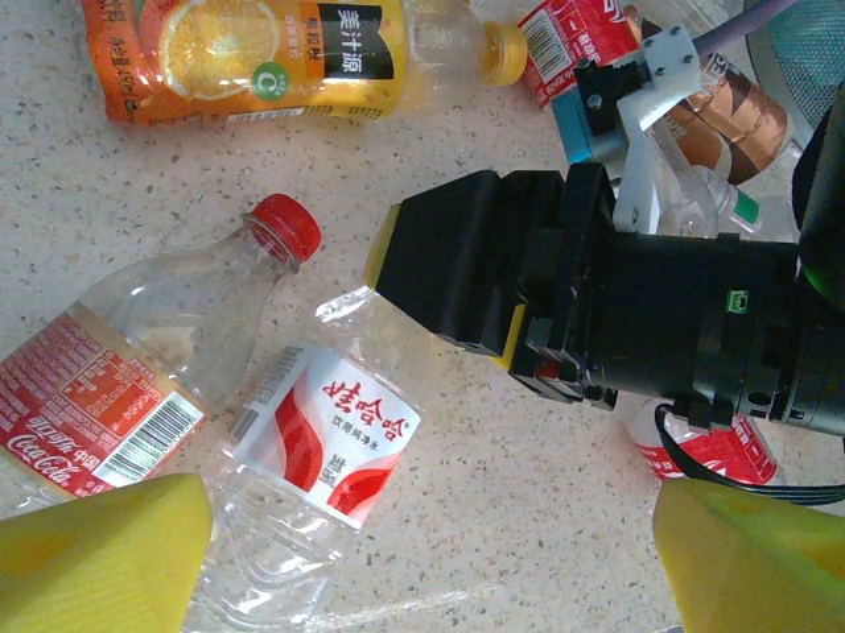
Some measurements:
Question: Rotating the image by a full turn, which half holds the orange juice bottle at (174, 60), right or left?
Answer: Left.

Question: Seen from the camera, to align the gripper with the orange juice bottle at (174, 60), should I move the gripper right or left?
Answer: Left.

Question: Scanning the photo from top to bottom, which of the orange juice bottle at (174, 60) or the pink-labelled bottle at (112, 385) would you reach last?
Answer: The pink-labelled bottle.

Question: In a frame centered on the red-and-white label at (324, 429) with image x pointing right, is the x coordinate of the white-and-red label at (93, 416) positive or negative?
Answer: Negative.

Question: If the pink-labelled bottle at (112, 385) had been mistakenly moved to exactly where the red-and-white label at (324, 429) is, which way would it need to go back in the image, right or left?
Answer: Left.

